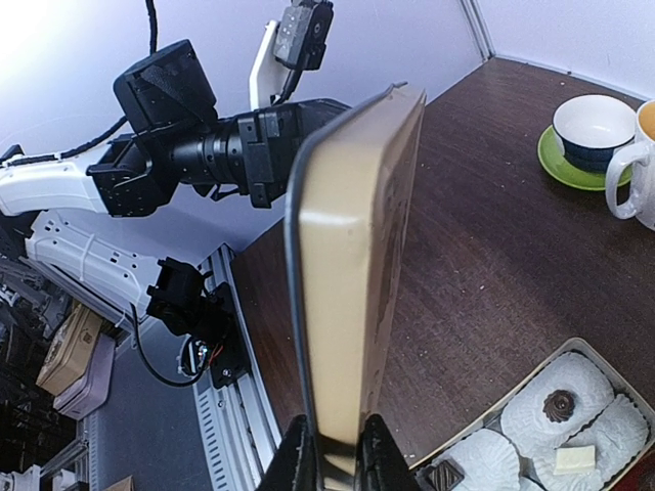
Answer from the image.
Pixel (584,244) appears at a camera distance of 312 mm.
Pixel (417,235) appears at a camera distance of 449 mm.
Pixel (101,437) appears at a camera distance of 527 mm.
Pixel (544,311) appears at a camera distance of 300 mm.
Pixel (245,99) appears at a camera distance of 546 mm.
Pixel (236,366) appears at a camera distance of 460 mm.
